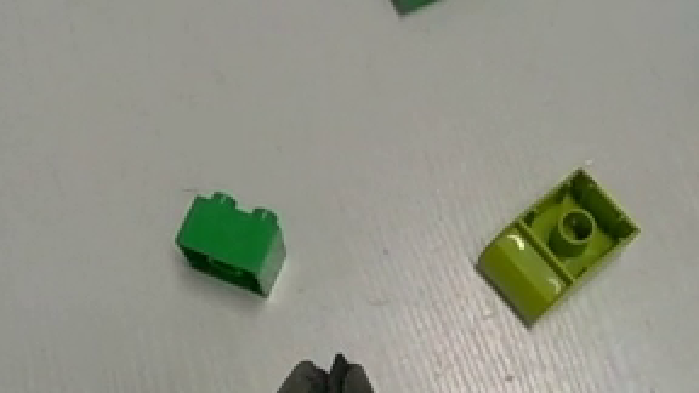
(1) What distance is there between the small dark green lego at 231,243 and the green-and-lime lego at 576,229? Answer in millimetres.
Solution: Approx. 124 mm
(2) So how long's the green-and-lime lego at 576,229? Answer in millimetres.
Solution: Approx. 51 mm
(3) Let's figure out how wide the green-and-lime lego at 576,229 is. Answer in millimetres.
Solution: Approx. 31 mm
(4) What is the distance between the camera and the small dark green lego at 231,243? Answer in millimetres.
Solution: Approx. 327 mm
